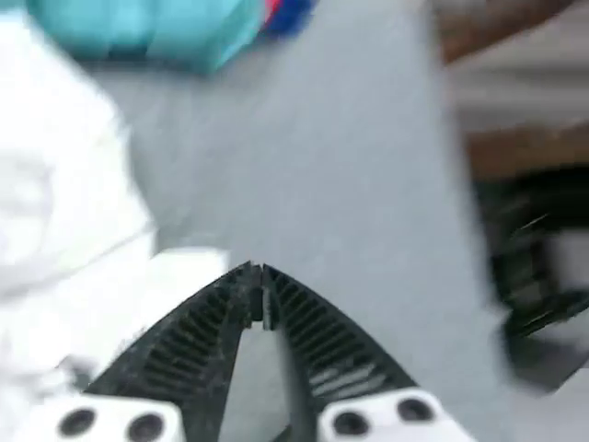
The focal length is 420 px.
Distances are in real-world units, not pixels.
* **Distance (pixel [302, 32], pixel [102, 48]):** 6.8 inches
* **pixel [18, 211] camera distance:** 10.7 inches
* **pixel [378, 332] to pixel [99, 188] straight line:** 10.6 inches
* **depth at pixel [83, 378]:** 11.1 inches
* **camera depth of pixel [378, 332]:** 15.4 inches
